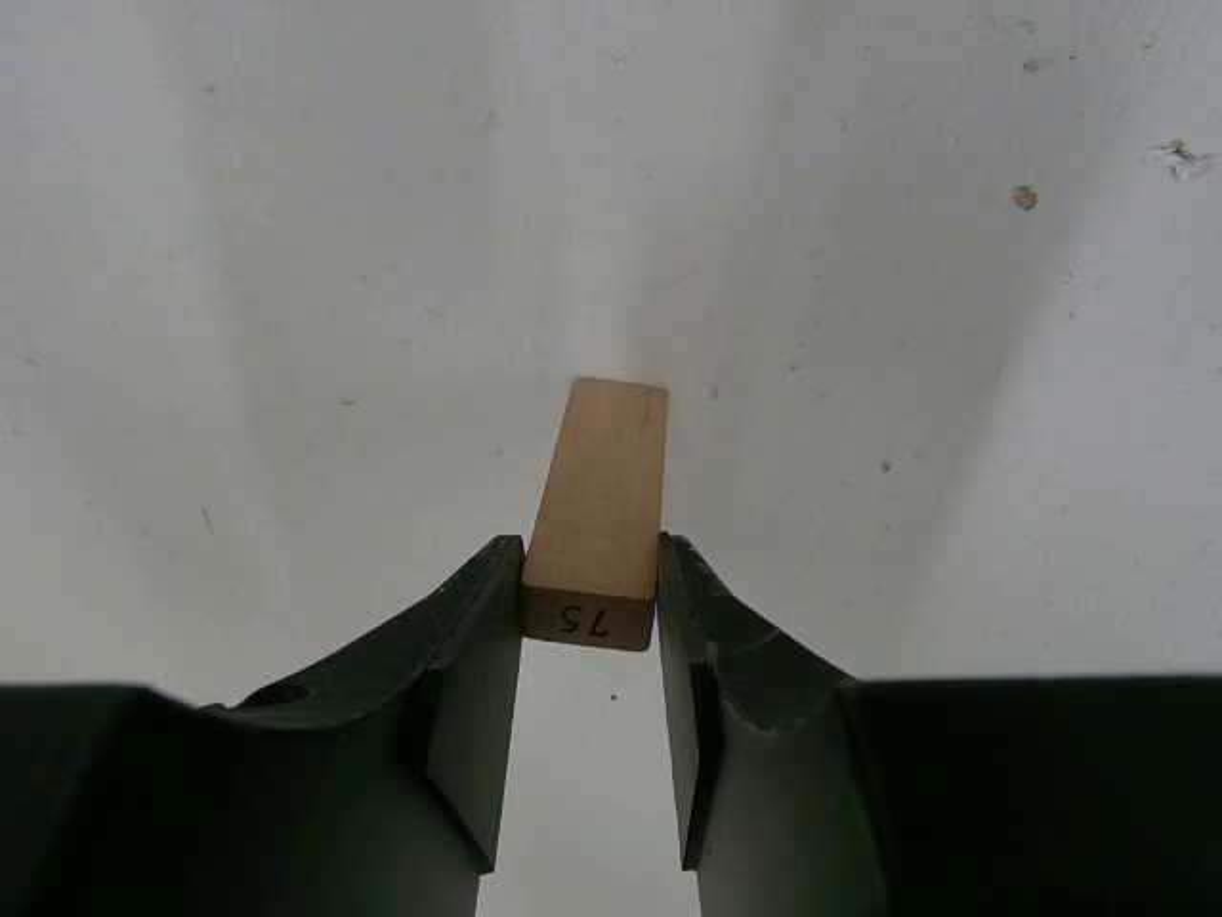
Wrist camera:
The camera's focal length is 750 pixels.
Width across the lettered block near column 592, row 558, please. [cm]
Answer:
2.4 cm
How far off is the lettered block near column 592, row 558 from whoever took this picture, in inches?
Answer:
5.5 in
